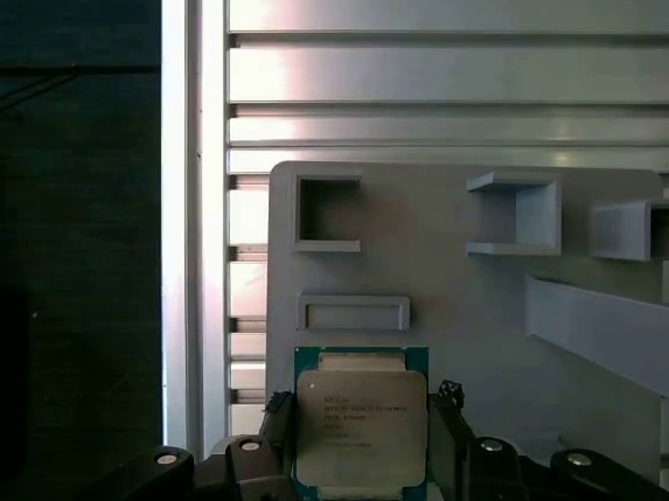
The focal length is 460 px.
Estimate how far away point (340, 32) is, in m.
0.259
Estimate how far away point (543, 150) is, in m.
0.260
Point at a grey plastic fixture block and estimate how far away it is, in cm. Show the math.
Location: (643, 229)
Edge pixels: (647, 199), (647, 261)
Apparent span = 261 - 199 = 62 px
Real span ≈ 2.9 cm
Distance from the camera = focal length · real span / apparent span = 460 · 2.9 / 62 = 21.5 cm
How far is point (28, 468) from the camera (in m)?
1.081
